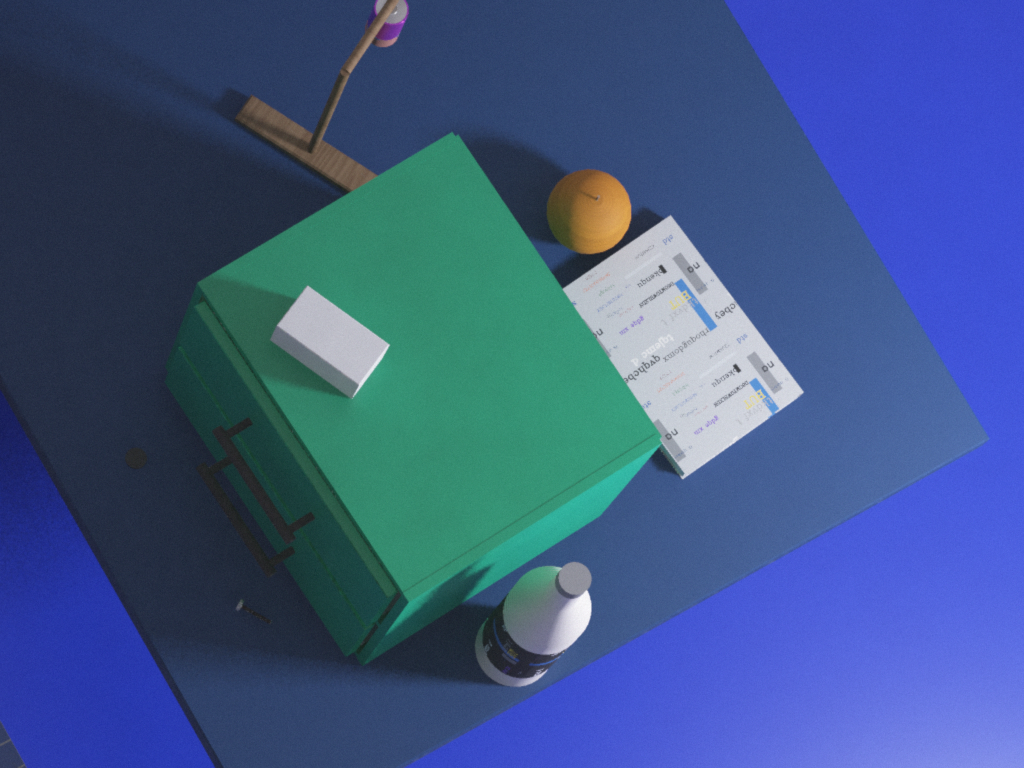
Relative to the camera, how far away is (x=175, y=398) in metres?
4.06

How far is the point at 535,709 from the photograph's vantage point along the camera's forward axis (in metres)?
4.71

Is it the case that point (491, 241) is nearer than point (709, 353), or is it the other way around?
point (491, 241)

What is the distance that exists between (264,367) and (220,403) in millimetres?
132

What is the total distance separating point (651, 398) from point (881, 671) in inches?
30.33

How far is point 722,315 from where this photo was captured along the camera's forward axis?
4.18 meters

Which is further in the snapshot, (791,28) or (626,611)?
(791,28)

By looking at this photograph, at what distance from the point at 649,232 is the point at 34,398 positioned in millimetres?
633

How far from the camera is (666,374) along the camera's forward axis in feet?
13.64

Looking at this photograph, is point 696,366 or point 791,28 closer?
point 696,366

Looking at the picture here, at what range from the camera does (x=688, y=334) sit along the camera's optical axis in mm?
4172

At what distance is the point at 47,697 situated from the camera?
461.1 centimetres

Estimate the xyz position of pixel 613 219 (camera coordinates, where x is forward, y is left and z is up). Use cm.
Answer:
(413.3, -9.9, 16.1)

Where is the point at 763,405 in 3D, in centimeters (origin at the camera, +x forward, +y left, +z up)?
(416.7, -24.8, -2.1)

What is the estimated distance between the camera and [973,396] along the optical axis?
4.90 metres

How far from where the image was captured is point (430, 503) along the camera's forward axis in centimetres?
380.2

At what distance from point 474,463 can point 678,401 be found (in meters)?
0.39
